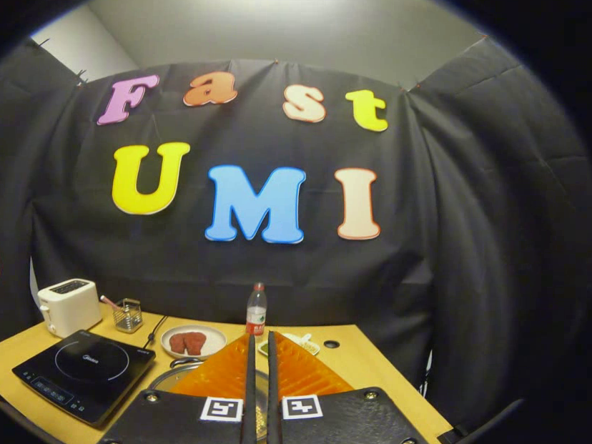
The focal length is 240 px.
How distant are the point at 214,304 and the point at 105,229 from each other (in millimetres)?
562

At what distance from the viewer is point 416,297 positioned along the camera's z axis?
2.503ft

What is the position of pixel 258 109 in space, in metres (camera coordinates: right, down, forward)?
(-0.132, -0.531, 0.833)

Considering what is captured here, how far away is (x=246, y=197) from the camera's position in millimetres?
795

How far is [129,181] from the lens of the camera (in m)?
0.709

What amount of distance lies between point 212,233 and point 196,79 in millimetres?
832

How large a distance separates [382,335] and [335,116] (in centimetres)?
102.9

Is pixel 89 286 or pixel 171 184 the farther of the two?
pixel 171 184

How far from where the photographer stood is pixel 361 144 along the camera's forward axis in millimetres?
870

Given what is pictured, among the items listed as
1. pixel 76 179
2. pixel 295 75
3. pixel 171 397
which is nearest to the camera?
pixel 171 397

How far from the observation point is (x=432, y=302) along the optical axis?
73.8cm

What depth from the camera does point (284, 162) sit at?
2.706 ft

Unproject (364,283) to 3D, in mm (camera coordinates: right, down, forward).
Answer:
(264, 254, 811)

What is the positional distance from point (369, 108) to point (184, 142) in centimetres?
81.6

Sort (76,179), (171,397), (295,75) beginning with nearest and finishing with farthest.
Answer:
(171,397) → (76,179) → (295,75)

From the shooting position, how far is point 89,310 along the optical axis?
44.2 cm

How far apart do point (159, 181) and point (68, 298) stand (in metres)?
0.576

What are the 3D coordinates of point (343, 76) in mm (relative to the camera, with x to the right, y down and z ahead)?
(275, -824, 913)

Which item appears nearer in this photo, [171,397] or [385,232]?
[171,397]

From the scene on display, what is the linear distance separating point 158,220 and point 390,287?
0.926m

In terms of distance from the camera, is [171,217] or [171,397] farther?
[171,217]

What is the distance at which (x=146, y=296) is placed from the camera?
69.7cm

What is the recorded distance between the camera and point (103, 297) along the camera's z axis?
1.529 ft
